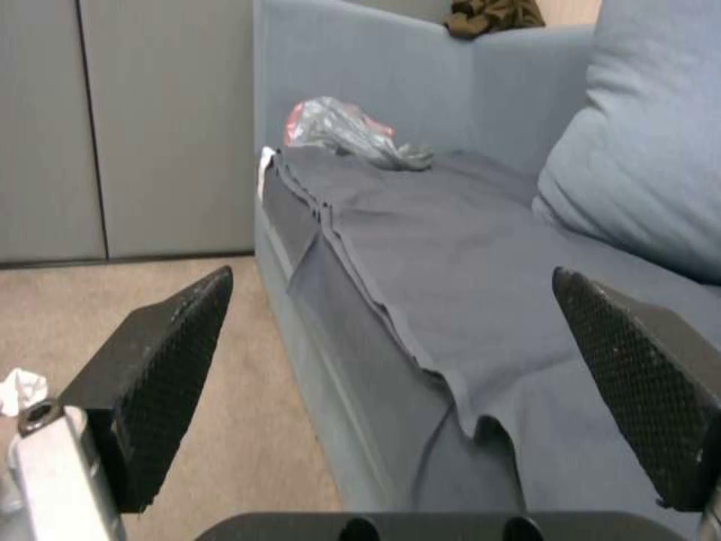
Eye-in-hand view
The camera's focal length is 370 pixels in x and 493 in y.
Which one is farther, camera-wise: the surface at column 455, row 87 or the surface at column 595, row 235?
surface at column 455, row 87
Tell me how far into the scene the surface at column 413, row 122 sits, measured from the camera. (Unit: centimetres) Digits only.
117.3
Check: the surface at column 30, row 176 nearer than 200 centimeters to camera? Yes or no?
Yes.
